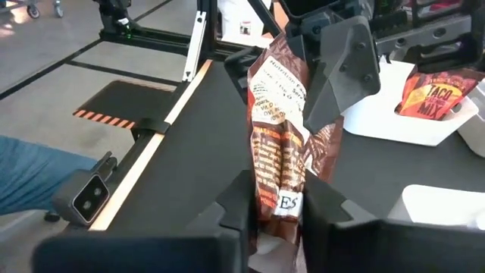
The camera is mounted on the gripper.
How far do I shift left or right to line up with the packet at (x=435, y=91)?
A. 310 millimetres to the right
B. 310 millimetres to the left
A. 310 millimetres to the right
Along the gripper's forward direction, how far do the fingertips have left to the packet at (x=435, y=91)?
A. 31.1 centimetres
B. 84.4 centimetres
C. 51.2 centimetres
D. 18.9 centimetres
A. 31.1 centimetres
